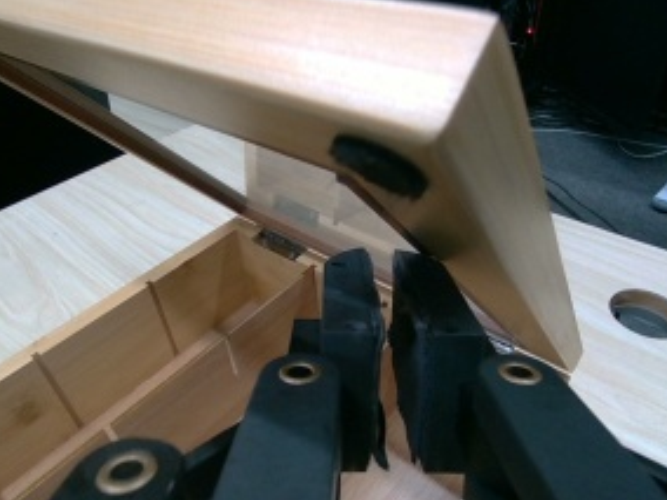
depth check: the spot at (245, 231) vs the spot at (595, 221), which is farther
The spot at (595, 221)
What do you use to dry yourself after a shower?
A towel
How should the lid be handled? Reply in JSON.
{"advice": "Hold it by the wooden frame, avoid pressing on the clear panel, and swing it gently on its hinges."}
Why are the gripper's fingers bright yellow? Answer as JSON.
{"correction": "The gripper's fingers are black, not bright yellow."}
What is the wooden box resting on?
A light wood-grain table
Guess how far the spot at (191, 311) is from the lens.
~33.7 centimetres
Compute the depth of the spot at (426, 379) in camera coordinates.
~7.7 centimetres
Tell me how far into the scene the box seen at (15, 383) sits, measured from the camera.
~25.6 centimetres
